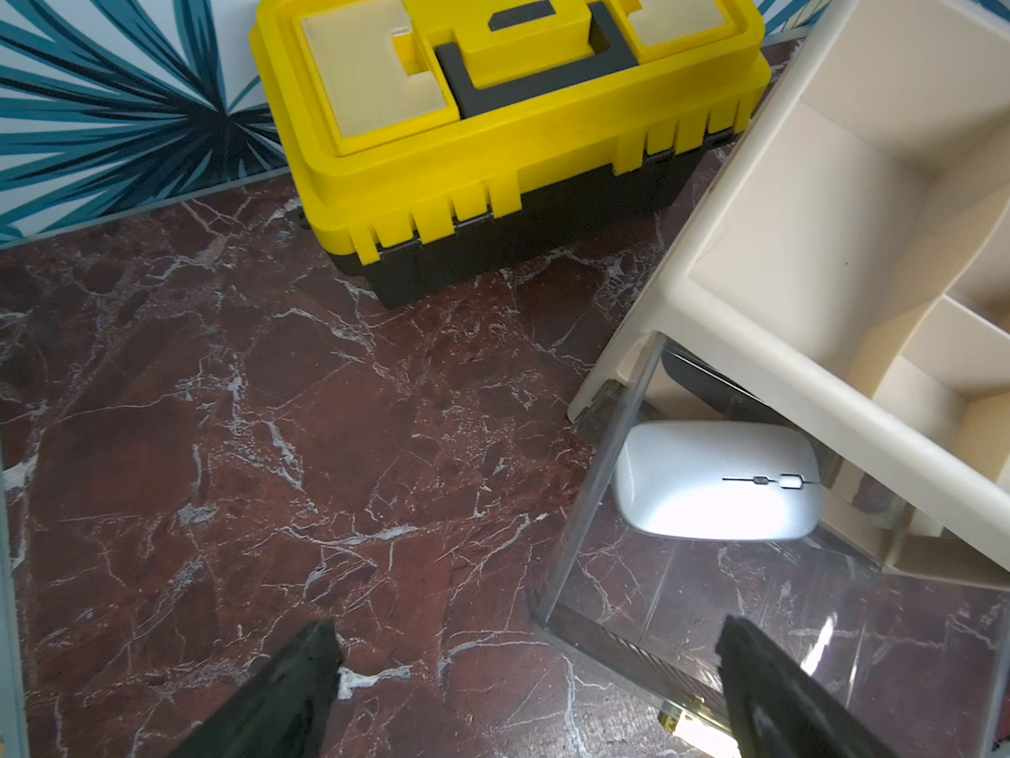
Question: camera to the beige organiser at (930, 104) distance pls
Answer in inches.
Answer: 8.4 inches.

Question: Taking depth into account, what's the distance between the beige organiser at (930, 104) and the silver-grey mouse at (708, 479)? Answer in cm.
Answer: 20.2 centimetres.

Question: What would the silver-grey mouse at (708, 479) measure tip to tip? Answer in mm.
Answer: 103 millimetres.

